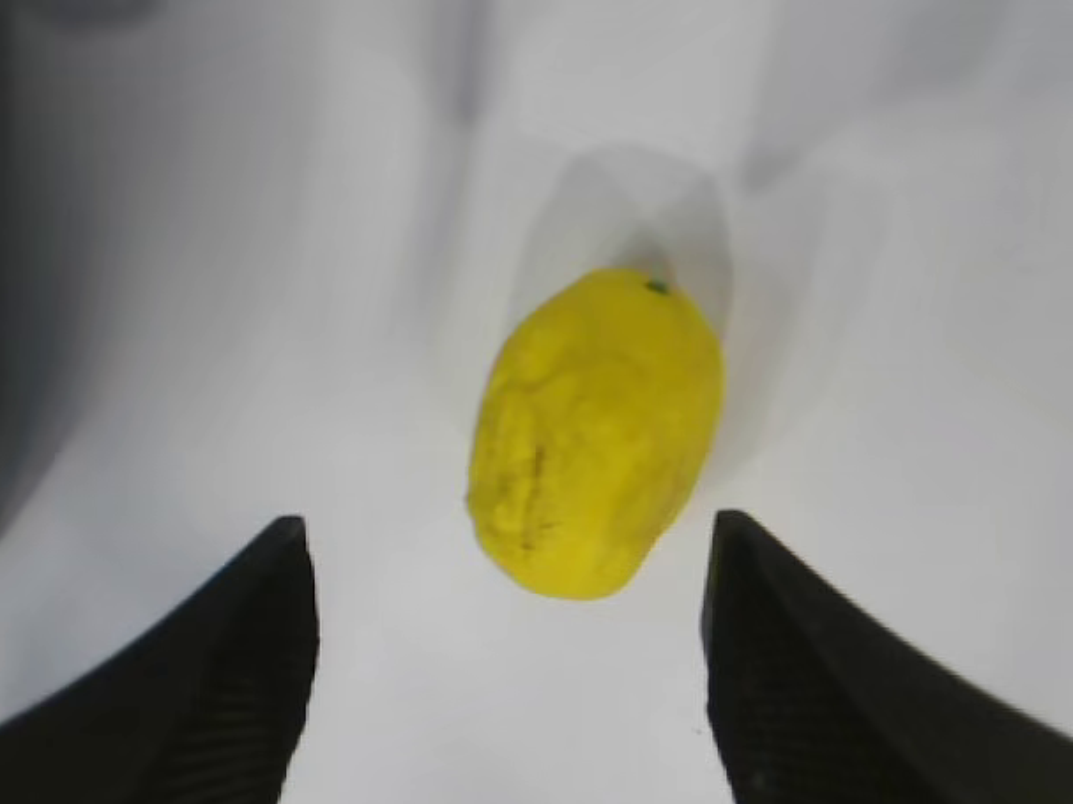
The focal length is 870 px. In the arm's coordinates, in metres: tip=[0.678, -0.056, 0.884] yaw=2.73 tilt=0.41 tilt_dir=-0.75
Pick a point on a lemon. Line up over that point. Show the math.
Lemon: pixel (596, 433)
Spot straight below the gripper: (591, 460)
Error right in the image ≈ 0.000 m
Error up in the image ≈ 0.004 m
Image right, in the arm's axes = (cos(yaw), sin(yaw)) = (cos(2.73), sin(2.73)) = (-0.916, 0.400)
Image up, in the arm's axes = (-sin(yaw), cos(yaw)) = (-0.400, -0.916)
Move = error right × image right + error up × image up = 0.000 × (-0.916, 0.400) + 0.004 × (-0.400, -0.916) = (-0.002, -0.004) m
New position = tip + move = (0.678, -0.056) + (-0.002, -0.004) = (0.676, -0.060) m
Distance to move = √((-0.002)² + (-0.004)²) = 0.004 m
Lined up already (within 0.02 m)? 0.004 < 0.02, so yes
